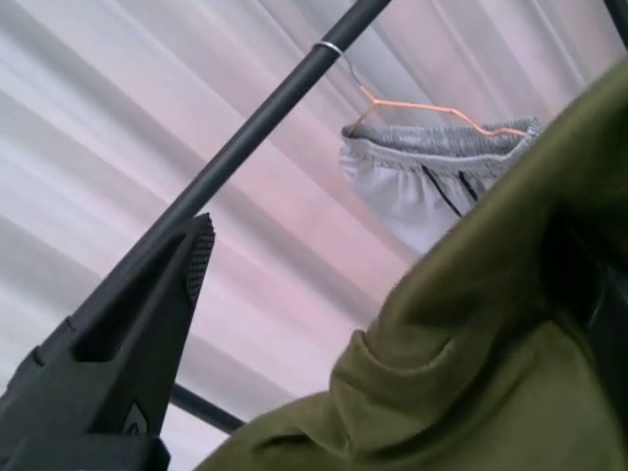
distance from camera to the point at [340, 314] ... 1323 millimeters
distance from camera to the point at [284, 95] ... 416 millimeters
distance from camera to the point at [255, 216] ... 1126 millimeters
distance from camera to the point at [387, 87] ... 1079 millimeters
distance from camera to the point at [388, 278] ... 1309 millimeters
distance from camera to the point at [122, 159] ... 947 millimeters
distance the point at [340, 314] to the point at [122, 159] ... 739 millimeters
